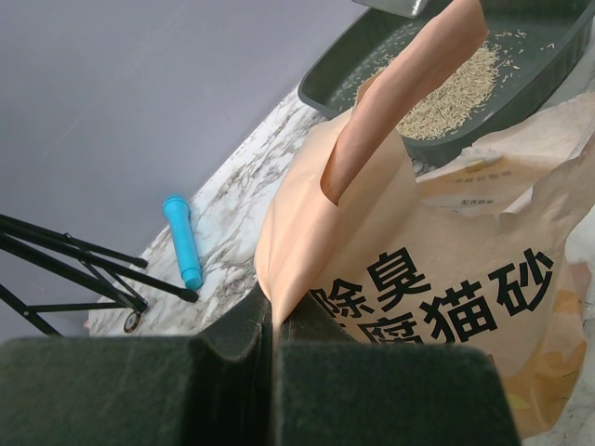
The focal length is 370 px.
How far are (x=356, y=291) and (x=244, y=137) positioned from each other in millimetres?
653

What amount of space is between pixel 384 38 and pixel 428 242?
579mm

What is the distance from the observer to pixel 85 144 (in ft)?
2.033

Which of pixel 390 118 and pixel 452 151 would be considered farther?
pixel 452 151

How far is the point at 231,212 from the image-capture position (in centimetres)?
62.2

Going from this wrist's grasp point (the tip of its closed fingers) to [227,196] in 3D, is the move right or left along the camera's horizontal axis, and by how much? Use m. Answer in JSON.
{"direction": "left", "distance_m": 0.126}

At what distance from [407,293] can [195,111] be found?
0.635 metres

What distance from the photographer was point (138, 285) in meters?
0.674

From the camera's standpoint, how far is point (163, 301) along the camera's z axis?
0.599 metres

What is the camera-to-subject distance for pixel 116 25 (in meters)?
0.567

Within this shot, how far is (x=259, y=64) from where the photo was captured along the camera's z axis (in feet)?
2.300

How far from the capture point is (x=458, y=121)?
0.431 metres

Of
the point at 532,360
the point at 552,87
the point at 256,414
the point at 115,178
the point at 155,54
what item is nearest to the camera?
the point at 256,414

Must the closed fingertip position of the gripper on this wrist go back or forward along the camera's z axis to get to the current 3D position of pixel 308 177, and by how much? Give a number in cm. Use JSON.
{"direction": "back", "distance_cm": 3.7}

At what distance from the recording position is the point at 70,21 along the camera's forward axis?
1.765ft

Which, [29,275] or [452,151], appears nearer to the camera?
[452,151]

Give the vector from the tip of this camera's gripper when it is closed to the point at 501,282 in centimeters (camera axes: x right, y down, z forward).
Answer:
(9.1, 0.5, 0.2)

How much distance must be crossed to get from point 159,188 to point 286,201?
0.659 meters

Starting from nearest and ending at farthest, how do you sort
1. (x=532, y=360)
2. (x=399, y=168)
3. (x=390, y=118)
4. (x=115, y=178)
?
(x=390, y=118) < (x=399, y=168) < (x=532, y=360) < (x=115, y=178)

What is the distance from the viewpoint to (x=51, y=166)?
61.0cm

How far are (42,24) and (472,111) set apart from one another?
60.8 cm

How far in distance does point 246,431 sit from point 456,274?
0.114 meters

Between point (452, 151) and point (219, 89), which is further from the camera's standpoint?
point (219, 89)

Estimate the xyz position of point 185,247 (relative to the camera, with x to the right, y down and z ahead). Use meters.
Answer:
(-0.186, 0.033, 0.592)

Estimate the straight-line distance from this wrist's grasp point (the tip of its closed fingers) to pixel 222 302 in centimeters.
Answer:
38.5

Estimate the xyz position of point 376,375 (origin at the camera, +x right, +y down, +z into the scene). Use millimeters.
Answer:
(7, 13, 32)

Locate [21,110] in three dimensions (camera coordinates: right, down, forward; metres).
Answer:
(-0.431, -0.182, 0.558)
